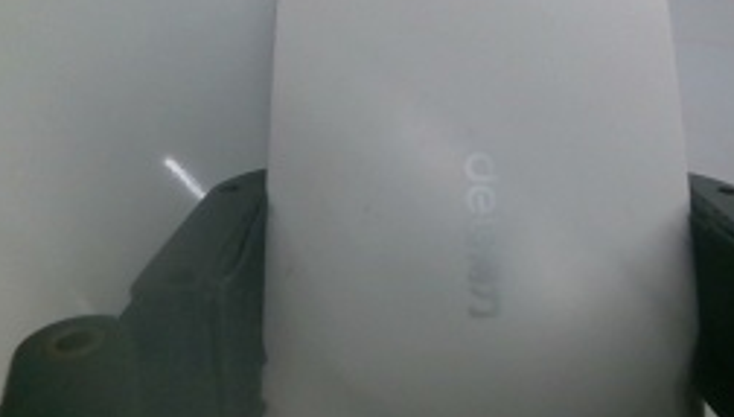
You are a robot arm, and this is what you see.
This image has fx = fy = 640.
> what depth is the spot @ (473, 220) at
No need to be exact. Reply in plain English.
It's 8 centimetres away.
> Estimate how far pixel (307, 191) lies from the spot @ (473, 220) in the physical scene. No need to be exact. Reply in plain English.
About 2 centimetres apart.
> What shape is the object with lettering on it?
rectangular
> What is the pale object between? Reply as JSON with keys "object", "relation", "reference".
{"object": "pale object", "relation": "between", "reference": "dark gripper jaws"}
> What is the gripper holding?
a pale rectangular object
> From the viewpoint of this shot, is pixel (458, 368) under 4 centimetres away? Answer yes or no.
No.
